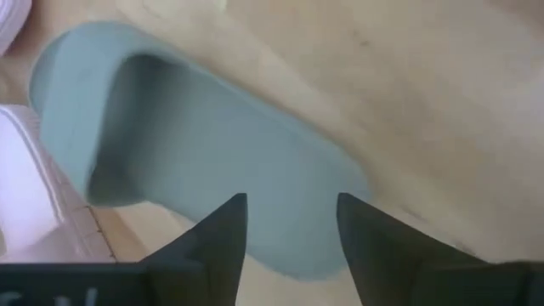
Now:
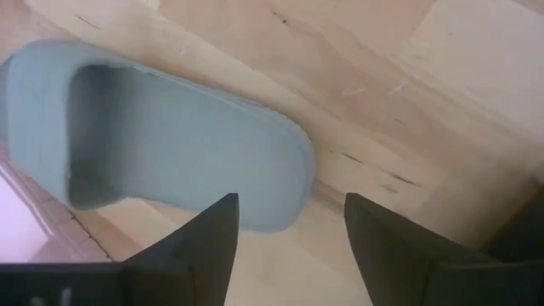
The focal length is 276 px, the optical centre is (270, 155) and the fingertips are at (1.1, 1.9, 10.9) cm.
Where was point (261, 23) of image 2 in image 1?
[336, 42]
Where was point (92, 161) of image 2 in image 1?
[120, 156]
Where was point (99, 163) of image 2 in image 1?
[126, 160]
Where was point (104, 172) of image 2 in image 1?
[131, 171]
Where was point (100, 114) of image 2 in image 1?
[141, 107]
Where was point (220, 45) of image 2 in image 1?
[285, 57]
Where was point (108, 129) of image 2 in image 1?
[145, 125]
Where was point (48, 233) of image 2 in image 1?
[59, 219]
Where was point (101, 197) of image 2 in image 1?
[120, 196]
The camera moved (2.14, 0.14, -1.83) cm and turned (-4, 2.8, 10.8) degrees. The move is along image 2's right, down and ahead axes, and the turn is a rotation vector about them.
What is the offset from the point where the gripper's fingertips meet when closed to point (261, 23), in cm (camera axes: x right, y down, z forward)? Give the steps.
Same point in image 1: (336, 42)
Lens distortion: small
With the camera's turn undone = (336, 42) rotated by (4, -2.8, -10.8) degrees = (299, 11)
Parallax in x = 299 - 261 = 38 px
Pixels from centre = 299 - 270 = 29 px
Depth = (focal length * move right - pixels from centre * move ahead) / parallax = (276 * 2.14 - 29 * (-1.83)) / 38 = (590.64 - (-53.07)) / 38 = 643.71 / 38 = 16.9 cm
Right of the camera = (x - centre x) * depth / focal length = (261 - 270) * 16.9 / 276 = -0.6 cm
Down from the camera = (y - centre y) * depth / focal length = (23 - 155) * 16.9 / 276 = -8.1 cm
Offset = (right, down, depth) - fingertips = (-0.6, -8.1, 16.9) - (1.1, 1.9, 10.9) = (-1.7, -10.0, 6.0) cm
Between the fingers? no
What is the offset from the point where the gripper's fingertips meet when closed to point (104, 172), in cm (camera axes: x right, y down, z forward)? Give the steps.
Same point in image 1: (131, 171)
Lens distortion: small
With the camera's turn undone = (131, 171) rotated by (4, -2.8, -10.8) degrees = (118, 180)
Parallax in x = 118 - 104 = 14 px
Pixels from centre = 118 - 270 = -152 px
Depth = (focal length * move right - pixels from centre * move ahead) / parallax = (276 * 2.14 - (-152) * (-1.83)) / 14 = (590.64 - 278.16) / 14 = 312.48 / 14 = 22.3 cm
Right of the camera ~ -13.5 cm
Down from the camera ~ 1.5 cm
Offset = (right, down, depth) - fingertips = (-13.5, 1.5, 22.3) - (1.1, 1.9, 10.9) = (-14.6, -0.4, 11.4) cm
Between the fingers? no
